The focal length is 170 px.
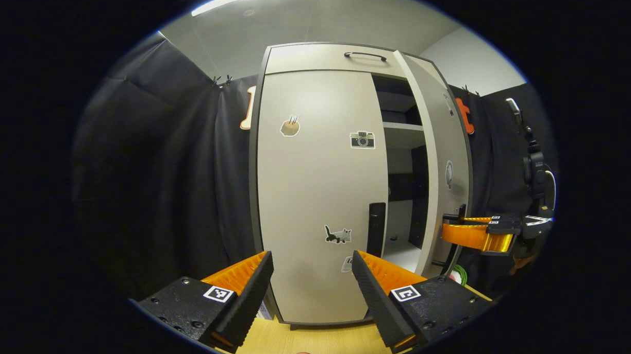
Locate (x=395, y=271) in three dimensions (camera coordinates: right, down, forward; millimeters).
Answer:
(59, 78, 91)

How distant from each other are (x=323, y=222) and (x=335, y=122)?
0.215 metres

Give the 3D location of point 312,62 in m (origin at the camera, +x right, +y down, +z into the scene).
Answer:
(-0.006, -0.310, 0.302)

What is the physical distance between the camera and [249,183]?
290 mm

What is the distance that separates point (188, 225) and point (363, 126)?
0.736m

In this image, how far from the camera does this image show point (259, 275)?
0.096 meters

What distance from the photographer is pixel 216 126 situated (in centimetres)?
70.4

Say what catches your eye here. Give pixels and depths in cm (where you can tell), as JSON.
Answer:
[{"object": "strip light", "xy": [219, 3]}, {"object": "tall shoe cabinet", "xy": [318, 58], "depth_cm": 30.3}, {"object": "pale wooden tabletop", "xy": [303, 342]}]

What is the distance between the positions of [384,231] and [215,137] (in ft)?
2.756

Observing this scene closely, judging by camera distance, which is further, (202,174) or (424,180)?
(202,174)

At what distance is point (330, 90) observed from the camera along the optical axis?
300mm

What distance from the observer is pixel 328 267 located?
29.3 cm

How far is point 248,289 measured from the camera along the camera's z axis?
7.1 cm

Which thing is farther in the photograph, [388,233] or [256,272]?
[388,233]

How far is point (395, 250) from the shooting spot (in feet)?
1.664

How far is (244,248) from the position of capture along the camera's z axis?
2.284 feet

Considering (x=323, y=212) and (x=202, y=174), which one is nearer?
(x=323, y=212)

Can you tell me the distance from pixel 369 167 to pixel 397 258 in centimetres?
41.0
